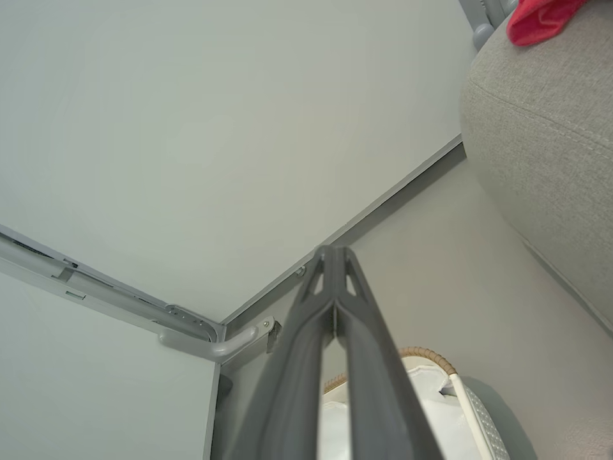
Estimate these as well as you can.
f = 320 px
Compute the depth of the spot at pixel (454,58) in camera coordinates.
=> ~0.562m
Compute the depth of the spot at pixel (33,53) in camera coordinates.
=> ~0.503m
Compute the depth of the spot at pixel (87,411) in camera coordinates.
=> ~0.575m
Compute the depth of the spot at pixel (56,433) in camera coordinates.
=> ~0.524m
Compute the depth of the spot at pixel (64,354) in camera coordinates.
=> ~0.603m
